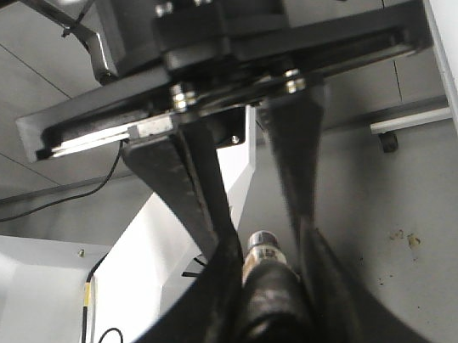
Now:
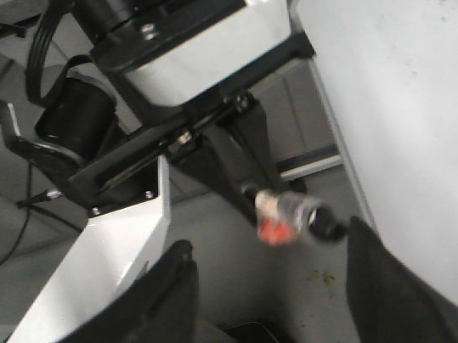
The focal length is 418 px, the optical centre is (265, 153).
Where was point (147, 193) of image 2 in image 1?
[233, 137]
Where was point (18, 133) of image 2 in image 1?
[106, 66]
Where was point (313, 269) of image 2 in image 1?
[398, 229]
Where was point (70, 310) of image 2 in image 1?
[155, 244]
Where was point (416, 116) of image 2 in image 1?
out of view
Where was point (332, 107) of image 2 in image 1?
[452, 54]
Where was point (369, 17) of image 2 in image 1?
out of view
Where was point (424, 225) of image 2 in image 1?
out of view
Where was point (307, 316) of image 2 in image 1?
[386, 275]
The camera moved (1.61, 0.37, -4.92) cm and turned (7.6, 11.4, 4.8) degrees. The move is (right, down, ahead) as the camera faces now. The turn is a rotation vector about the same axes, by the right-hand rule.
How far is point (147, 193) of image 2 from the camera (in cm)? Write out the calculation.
Same point in image 1: (233, 137)
Lens distortion: small
Corrected for the turn = (233, 137) rotated by (-7.6, -11.4, -4.8) degrees = (148, 200)
Shift in y = 200 − 193 = 7 px, too small to triangulate
Depth ≈ 50.9 cm
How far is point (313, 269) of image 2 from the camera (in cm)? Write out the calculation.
Same point in image 1: (398, 229)
Lens distortion: small
Corrected for the turn = (398, 229) rotated by (-7.6, -11.4, -4.8) degrees = (321, 275)
Shift in x = 321 − 313 = 8 px, too small to triangulate
Depth ≈ 121.4 cm
